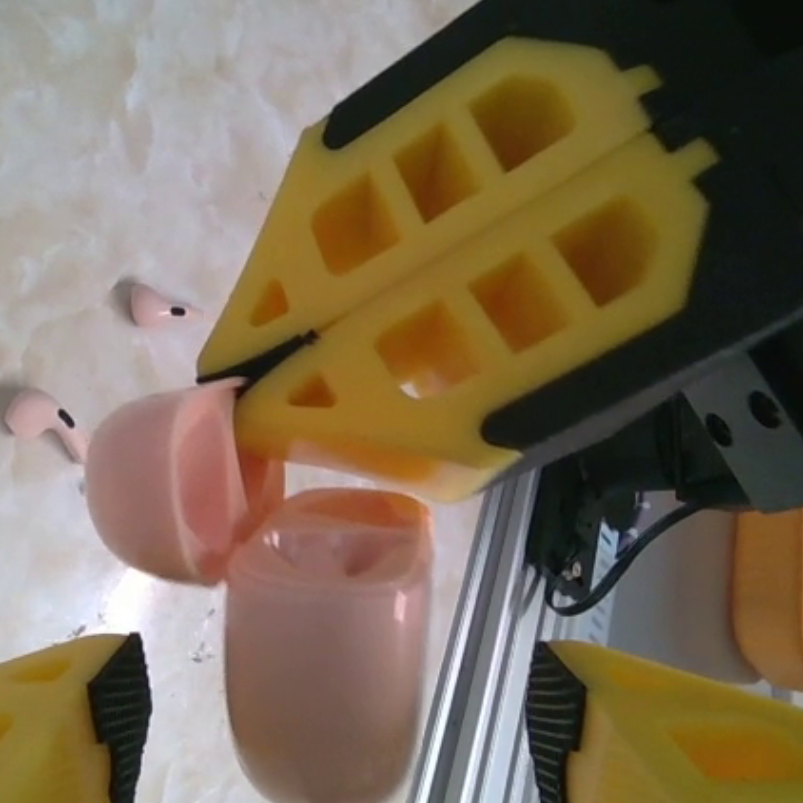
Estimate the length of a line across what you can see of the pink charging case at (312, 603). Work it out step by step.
Actual span ≈ 5.0 cm
Edge pixels: (181, 390), (410, 761)
Span in the image = √((410 - 181)² + (761 - 390)²) = 436 px
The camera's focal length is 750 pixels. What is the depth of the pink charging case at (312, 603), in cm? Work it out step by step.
Distance from the camera = focal length × actual span / span in the image = 750 × 5.0 / 436 = 8.6 cm
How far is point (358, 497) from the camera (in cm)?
9.8
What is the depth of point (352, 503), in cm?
9.7
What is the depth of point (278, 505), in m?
0.101
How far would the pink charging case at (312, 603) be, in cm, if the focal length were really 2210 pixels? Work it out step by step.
Distance from the camera = focal length × actual span / span in the image = 2210 × 5.0 / 436 = 25.3 cm
